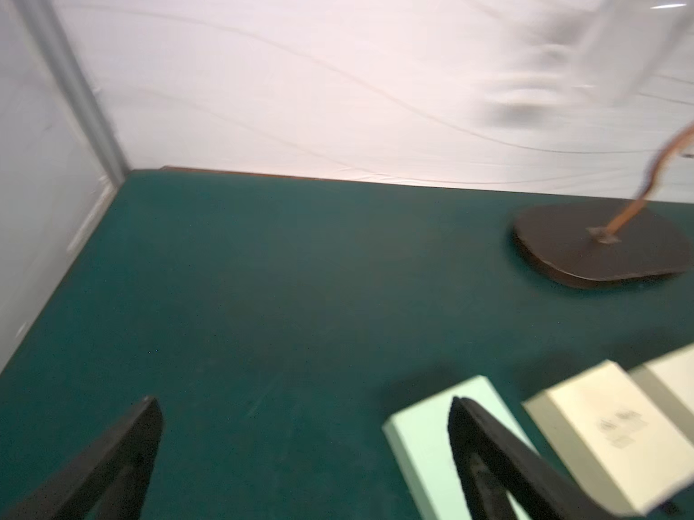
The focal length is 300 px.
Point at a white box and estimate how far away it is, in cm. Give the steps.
Location: (628, 457)
Opposite edges: (569, 470), (657, 408)
Span in the image = sqrt((657 - 569)^2 + (470 - 408)^2) = 108 px
Real span: about 8.6 cm
Depth = focal length * real span / span in the image = 300 * 8.6 / 108 = 23.9 cm
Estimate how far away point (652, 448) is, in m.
0.23
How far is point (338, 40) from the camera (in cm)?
35.6
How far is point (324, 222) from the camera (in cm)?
42.3
